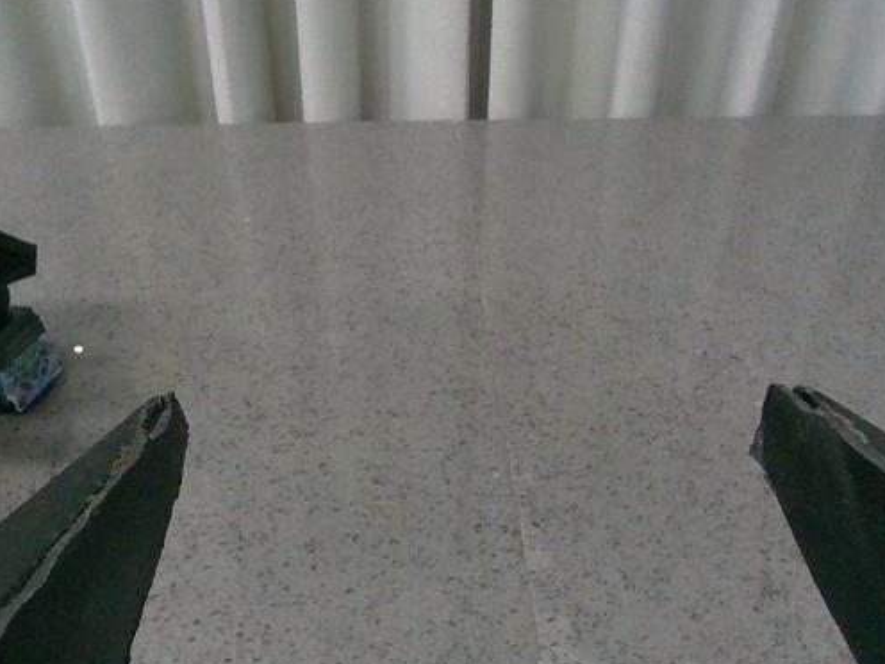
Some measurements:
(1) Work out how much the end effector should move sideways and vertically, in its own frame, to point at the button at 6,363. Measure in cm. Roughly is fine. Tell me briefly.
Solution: You'd move 18 cm to the left and 13 cm down.
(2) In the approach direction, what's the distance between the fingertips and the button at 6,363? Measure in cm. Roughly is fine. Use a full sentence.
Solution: The forward offset of the button at 6,363 from the gripper's fingertips along the tool axis is 17 cm.
